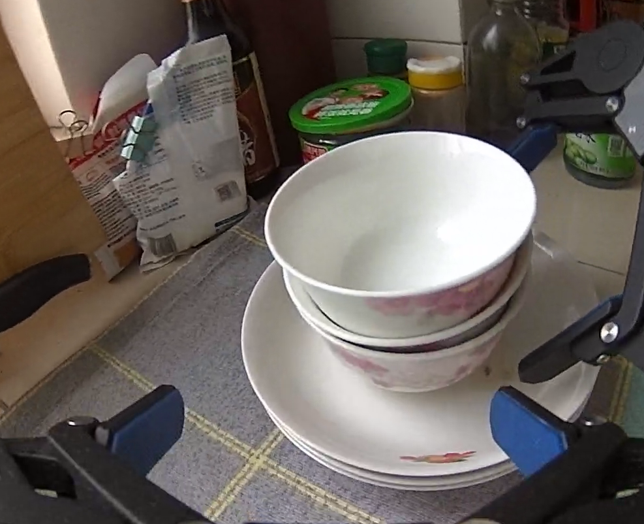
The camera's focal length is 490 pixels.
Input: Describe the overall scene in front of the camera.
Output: A stack of white bowls with pink patterns sits on white plates, on top of a grey cloth with yellow lines. Behind them are jars, a dark bottle and some clipped packets against a wall. Black gripper parts with blue pads show at the edges of the view.
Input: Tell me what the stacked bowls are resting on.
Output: A stack of white plates.
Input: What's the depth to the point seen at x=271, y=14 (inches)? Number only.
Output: 15.7
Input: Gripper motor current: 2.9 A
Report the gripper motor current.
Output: The gripper motor current is 2.9 A.
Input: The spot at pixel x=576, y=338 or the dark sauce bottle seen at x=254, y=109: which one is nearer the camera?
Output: spot at pixel x=576, y=338
